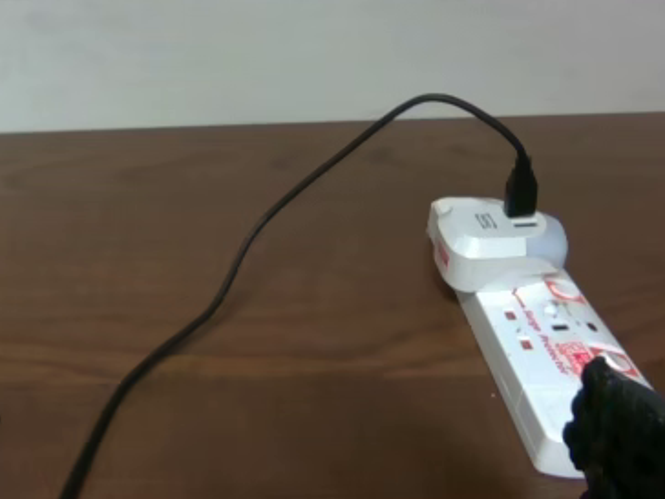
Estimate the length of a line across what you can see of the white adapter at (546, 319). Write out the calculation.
Real size ≈ 6.6 cm
Opposite edges: (483, 351), (585, 300)
Size in the image = sqrt((585 - 483)^2 + (351 - 300)^2) = 114 px
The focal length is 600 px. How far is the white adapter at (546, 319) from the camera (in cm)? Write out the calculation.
Distance from the camera = focal length * real size / size in the image = 600 * 6.6 / 114 = 34.7 cm
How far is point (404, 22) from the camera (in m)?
0.573
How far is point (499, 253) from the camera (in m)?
0.327
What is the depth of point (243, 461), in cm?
28.1
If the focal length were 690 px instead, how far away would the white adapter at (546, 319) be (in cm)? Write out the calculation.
Distance from the camera = focal length * real size / size in the image = 690 * 6.6 / 114 = 39.9 cm
